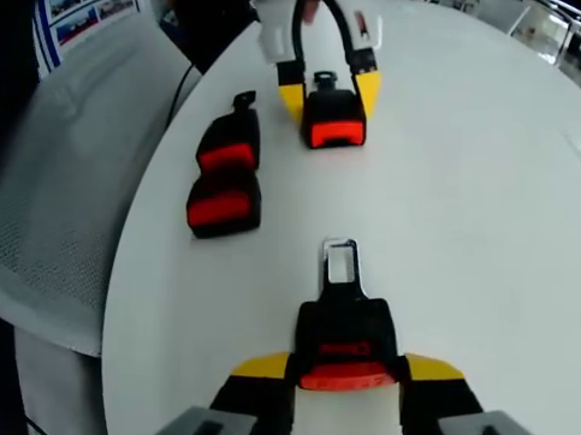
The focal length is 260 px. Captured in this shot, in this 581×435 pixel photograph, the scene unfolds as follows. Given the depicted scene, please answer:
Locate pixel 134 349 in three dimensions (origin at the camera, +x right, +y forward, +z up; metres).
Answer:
(-0.121, 0.143, -0.089)

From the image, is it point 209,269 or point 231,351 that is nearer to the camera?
point 231,351

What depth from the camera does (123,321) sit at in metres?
0.157

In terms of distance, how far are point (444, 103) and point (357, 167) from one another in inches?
6.53

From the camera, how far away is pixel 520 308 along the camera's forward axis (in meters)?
0.109

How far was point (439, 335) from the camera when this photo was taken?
11.6 cm

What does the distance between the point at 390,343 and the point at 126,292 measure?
0.194 metres

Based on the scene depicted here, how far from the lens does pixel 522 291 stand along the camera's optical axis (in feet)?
0.375

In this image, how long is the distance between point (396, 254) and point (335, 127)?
11.2cm

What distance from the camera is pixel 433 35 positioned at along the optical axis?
0.444 metres

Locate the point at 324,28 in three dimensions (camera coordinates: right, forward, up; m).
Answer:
(0.054, 0.484, 0.458)

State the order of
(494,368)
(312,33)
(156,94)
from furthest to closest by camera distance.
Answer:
(312,33)
(156,94)
(494,368)

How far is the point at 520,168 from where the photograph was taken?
0.571ft

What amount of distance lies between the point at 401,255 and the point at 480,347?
0.080 metres

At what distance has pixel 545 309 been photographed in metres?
0.101

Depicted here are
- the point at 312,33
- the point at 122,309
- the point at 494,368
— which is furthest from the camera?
the point at 312,33

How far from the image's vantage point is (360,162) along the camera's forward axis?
200 millimetres

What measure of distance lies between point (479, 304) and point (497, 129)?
0.725 feet

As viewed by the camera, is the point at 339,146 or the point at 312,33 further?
the point at 312,33

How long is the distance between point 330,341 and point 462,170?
181mm

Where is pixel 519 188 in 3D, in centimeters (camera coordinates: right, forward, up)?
(20.4, 16.1, 3.5)

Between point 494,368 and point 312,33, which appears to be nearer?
point 494,368

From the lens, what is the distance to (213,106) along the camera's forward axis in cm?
30.3
